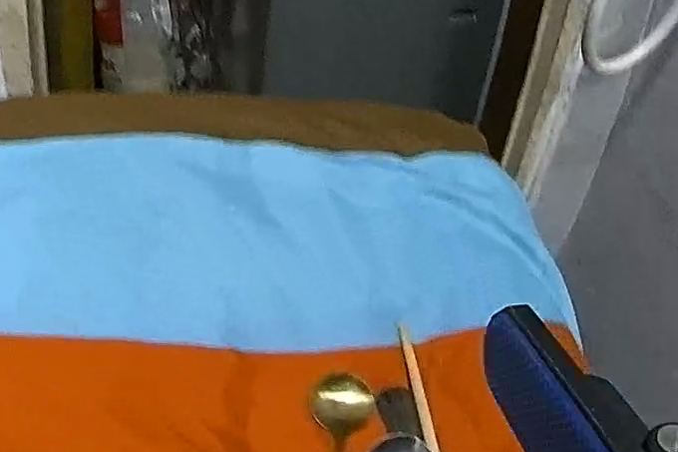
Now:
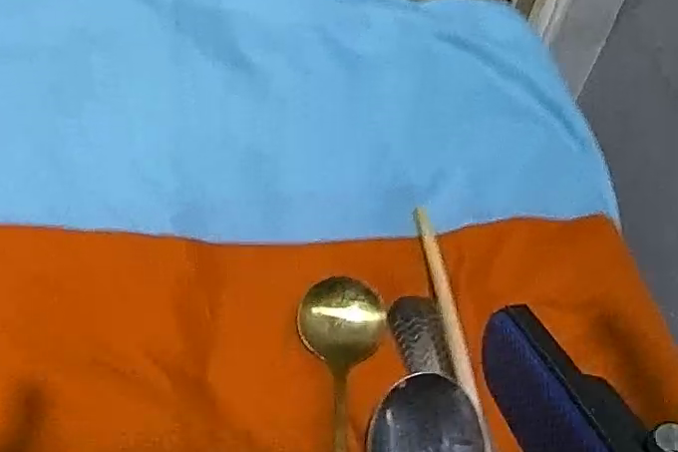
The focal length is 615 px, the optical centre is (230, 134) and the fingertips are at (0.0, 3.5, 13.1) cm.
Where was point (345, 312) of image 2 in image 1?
[343, 396]
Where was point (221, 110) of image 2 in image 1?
[254, 255]
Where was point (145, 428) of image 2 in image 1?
out of view
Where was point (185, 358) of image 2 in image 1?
[228, 430]
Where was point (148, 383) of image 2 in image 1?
[204, 446]
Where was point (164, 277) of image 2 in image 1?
[213, 376]
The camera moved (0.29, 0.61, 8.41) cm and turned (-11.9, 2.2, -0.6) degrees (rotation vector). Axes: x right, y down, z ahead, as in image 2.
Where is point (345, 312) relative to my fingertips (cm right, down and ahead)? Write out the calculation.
Match in image 1: (343, 396)
Lens distortion: too large to triangulate
Depth ≈ 18.3 cm
Right of the camera ≈ 3.6 cm
Down from the camera ≈ 5.5 cm
Offset = (right, down, depth) - fingertips = (3.6, 5.5, 18.3) - (0.0, 3.5, 13.1) = (3.6, 2.0, 5.2) cm
Between the fingers? no
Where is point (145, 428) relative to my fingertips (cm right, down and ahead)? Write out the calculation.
Match in image 1: out of view, so can't triangulate
Depth ≈ 15.1 cm
Right of the camera ≈ -2.3 cm
Down from the camera ≈ 7.9 cm
Offset = (right, down, depth) - fingertips = (-2.3, 7.9, 15.1) - (0.0, 3.5, 13.1) = (-2.3, 4.4, 2.0) cm
Between the fingers? no
